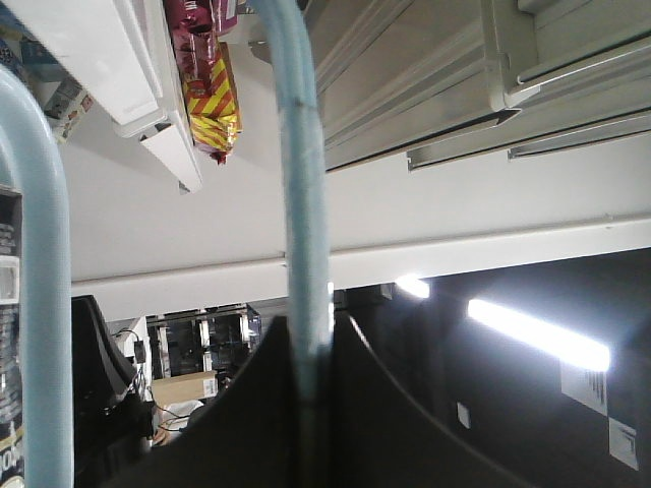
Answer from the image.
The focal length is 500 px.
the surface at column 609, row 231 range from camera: 164 centimetres
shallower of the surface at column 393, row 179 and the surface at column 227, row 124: the surface at column 227, row 124
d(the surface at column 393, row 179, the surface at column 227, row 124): 91 centimetres
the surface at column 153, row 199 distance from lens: 135 centimetres
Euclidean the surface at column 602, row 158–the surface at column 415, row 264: 70 centimetres
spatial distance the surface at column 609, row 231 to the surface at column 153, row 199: 142 centimetres
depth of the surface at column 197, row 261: 137 centimetres
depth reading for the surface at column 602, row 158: 161 centimetres
